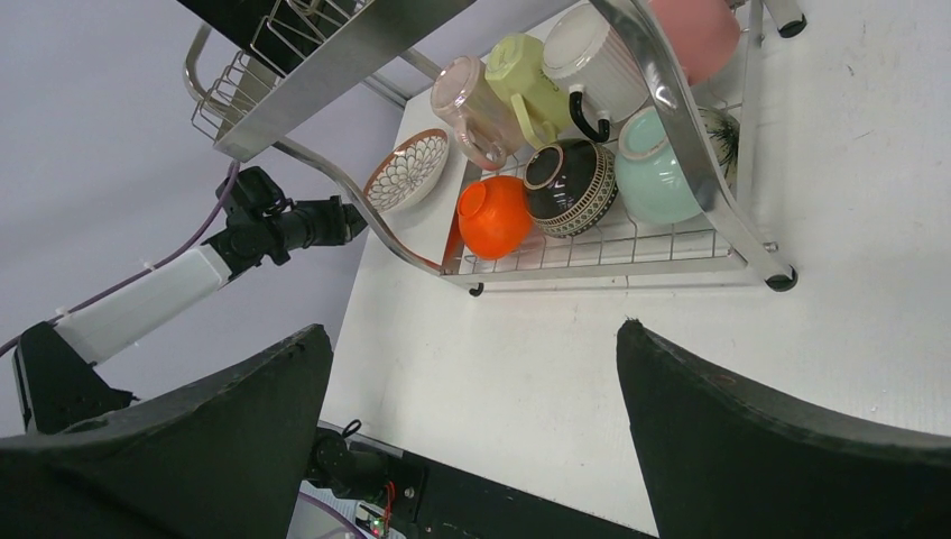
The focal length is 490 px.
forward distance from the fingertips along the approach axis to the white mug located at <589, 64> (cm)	37
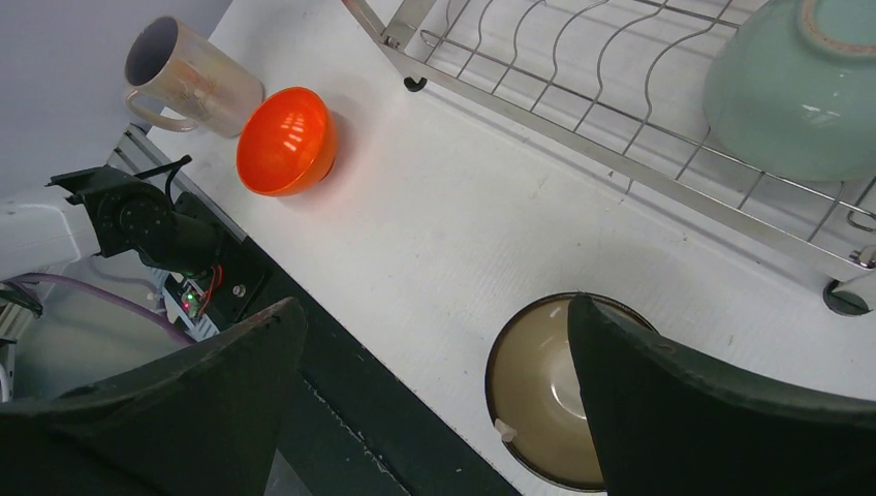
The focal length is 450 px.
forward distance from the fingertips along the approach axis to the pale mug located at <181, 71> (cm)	35
